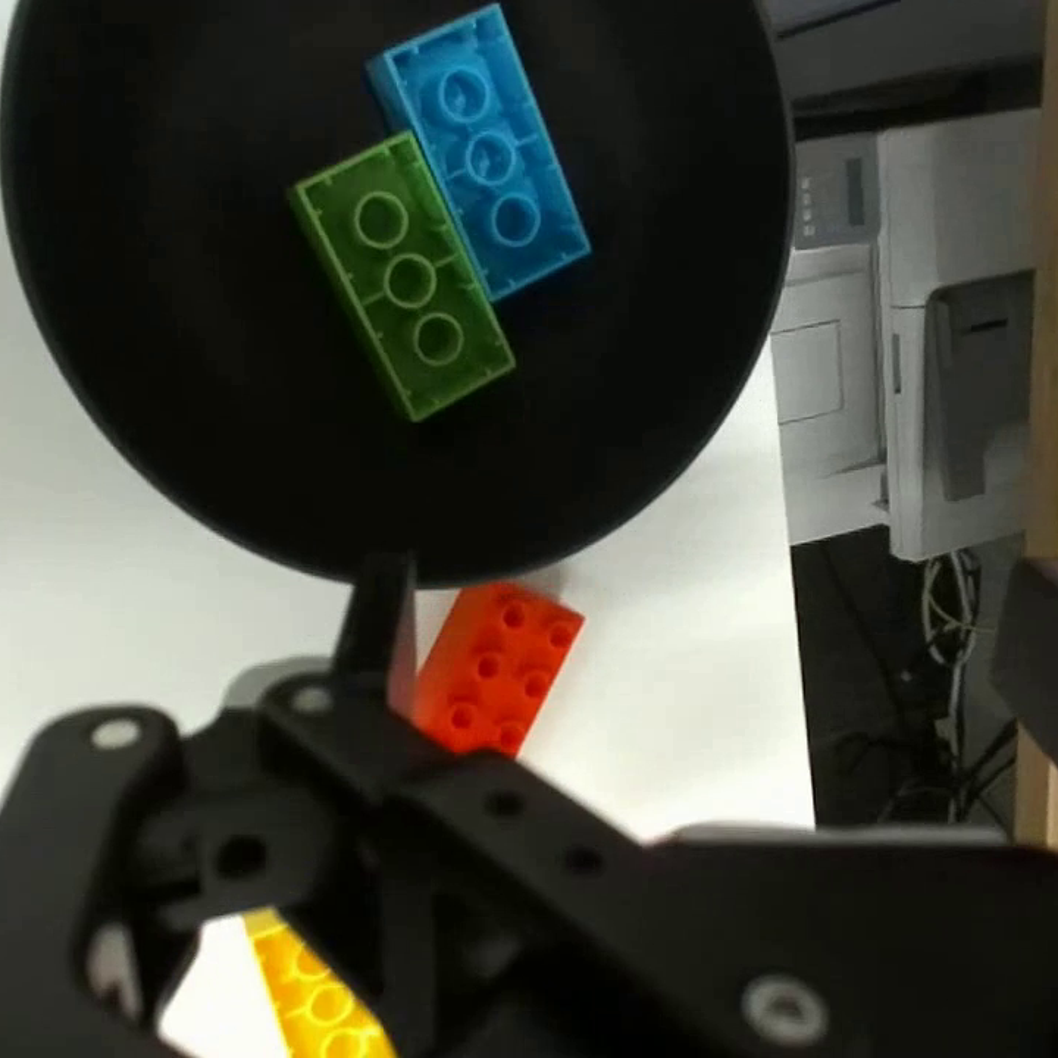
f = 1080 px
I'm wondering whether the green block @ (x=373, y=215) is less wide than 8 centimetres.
yes
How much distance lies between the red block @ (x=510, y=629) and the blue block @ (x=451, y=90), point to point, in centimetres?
14.1 centimetres
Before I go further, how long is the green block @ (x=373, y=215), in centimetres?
6.3 centimetres
